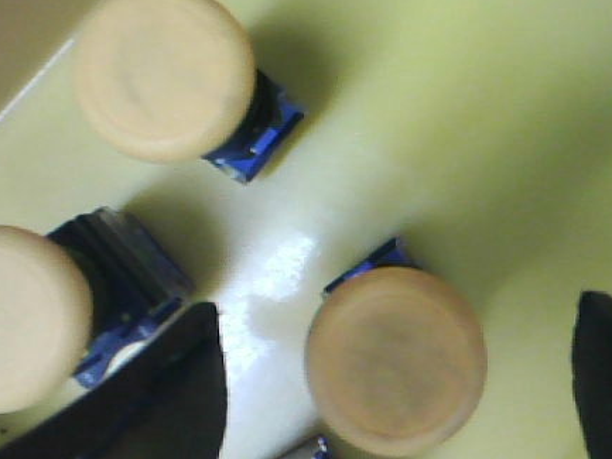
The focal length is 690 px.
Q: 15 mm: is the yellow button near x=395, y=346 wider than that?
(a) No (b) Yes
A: b
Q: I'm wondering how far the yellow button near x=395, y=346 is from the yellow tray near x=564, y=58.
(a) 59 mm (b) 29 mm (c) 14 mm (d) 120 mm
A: d
